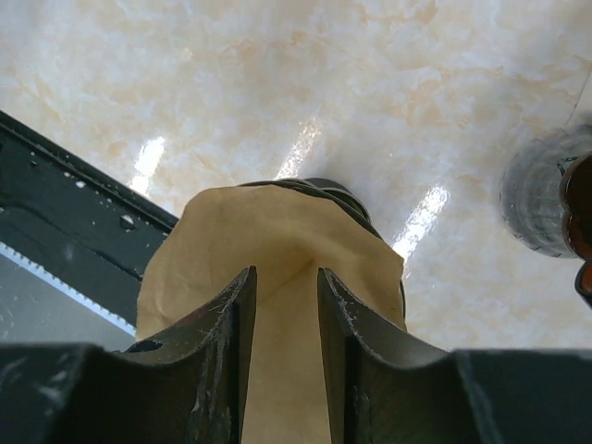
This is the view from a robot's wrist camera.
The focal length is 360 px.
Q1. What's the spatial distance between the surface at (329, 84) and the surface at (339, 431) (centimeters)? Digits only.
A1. 30.5

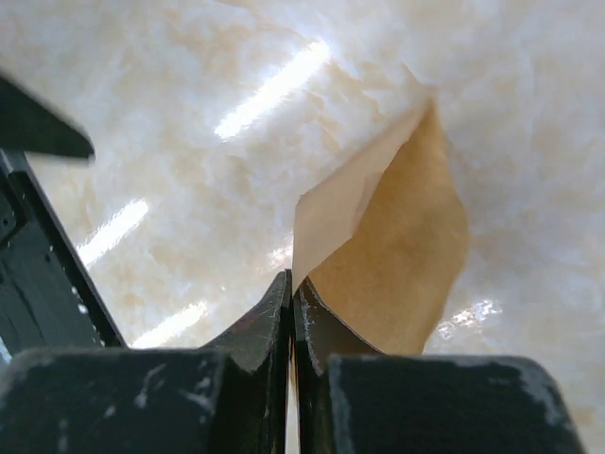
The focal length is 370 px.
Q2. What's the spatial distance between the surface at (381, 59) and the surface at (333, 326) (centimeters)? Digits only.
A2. 19.1

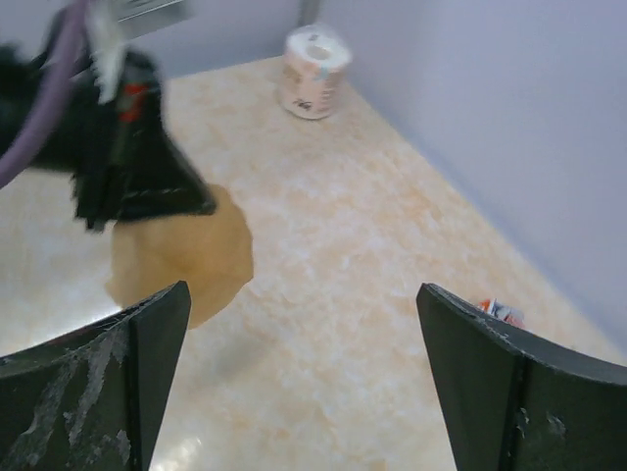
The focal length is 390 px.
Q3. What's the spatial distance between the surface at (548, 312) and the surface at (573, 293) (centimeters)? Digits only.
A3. 6.8

